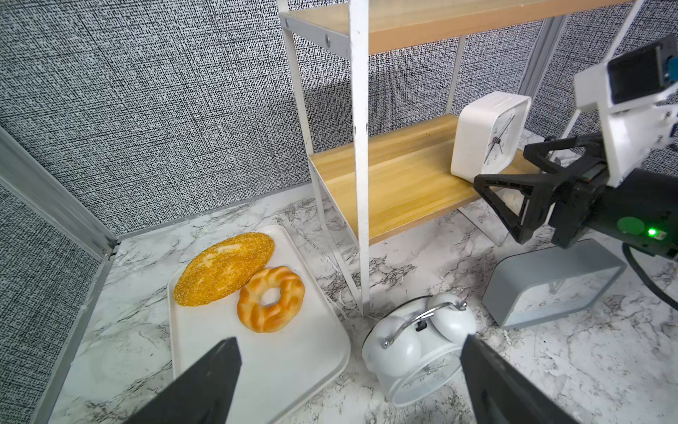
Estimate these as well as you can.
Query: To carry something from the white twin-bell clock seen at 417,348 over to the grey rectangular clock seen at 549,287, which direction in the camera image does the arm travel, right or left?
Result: right
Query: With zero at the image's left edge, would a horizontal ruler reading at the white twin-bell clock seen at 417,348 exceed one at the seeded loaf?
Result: yes
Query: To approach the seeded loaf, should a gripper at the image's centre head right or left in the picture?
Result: left
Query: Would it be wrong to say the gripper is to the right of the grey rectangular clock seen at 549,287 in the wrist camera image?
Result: yes
